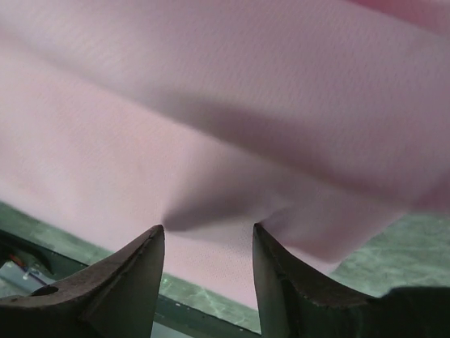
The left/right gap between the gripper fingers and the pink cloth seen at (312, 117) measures 3 cm to the right.
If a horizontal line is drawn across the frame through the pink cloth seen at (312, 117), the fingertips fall below it.
